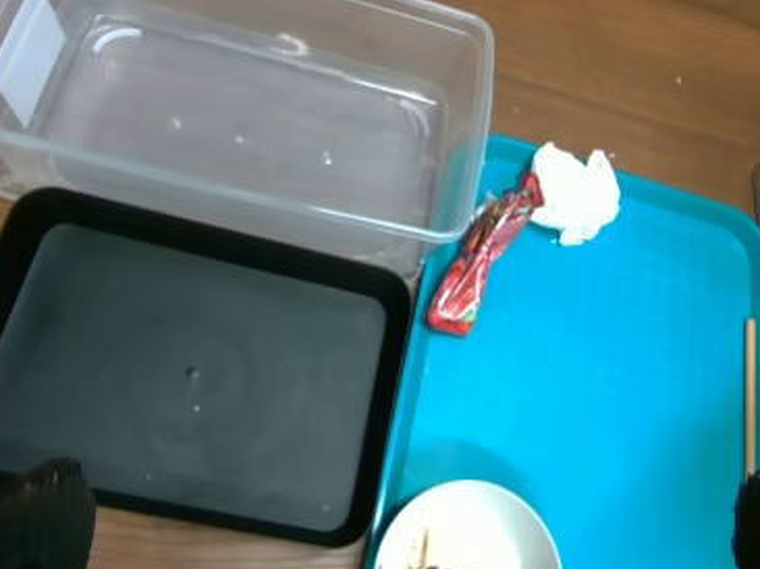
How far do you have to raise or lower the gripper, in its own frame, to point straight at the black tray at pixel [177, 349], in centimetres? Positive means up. -18.6
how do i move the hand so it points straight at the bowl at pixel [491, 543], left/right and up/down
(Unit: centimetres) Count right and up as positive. (4.9, -29.3)
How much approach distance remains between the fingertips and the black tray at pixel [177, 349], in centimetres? 31.2
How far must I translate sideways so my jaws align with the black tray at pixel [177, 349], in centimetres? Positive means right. -16.3
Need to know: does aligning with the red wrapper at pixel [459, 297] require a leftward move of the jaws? Nope
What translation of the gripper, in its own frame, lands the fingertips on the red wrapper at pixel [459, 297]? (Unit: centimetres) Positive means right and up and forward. (3.2, -17.4, 36.4)
